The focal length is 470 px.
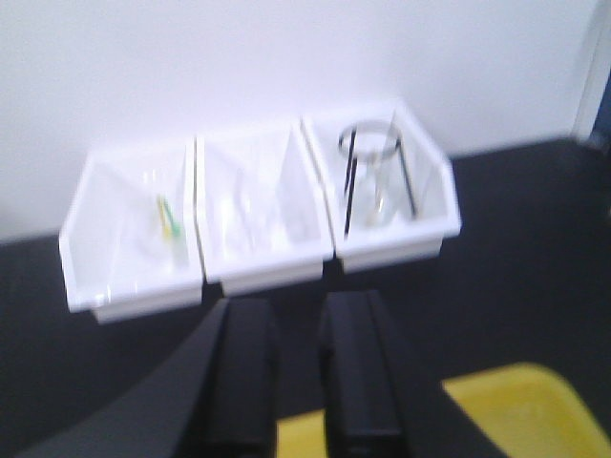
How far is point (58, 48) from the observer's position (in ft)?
1.934

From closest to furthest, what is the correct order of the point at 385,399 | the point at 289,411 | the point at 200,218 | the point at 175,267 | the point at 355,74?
the point at 385,399, the point at 289,411, the point at 200,218, the point at 175,267, the point at 355,74

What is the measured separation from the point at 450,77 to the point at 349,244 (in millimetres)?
329

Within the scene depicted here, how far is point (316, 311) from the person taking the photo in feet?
1.852

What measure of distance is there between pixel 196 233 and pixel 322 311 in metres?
0.176

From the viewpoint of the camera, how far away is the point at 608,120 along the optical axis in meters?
0.763

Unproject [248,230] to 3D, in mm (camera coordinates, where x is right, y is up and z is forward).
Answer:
(-66, -32, 685)

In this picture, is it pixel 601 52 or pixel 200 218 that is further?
pixel 601 52

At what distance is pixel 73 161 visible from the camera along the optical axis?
681 millimetres

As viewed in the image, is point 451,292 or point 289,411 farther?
point 451,292

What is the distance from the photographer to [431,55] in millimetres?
686

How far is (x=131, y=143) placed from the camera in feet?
2.239

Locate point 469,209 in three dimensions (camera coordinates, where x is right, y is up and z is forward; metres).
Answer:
(0.253, -0.001, 0.684)

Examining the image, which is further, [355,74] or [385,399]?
[355,74]

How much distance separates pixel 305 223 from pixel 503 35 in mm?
400

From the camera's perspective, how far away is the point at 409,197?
0.660 metres

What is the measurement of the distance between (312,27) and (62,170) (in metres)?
0.408

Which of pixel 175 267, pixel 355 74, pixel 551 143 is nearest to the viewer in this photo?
pixel 175 267

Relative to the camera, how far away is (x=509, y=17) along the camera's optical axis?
67.1cm

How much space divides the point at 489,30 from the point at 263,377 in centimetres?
71.5

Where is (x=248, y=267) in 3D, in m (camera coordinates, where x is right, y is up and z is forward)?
(-0.053, -0.069, 0.552)

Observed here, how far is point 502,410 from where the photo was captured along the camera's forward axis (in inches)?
17.42

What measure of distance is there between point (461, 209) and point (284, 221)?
10.16 inches
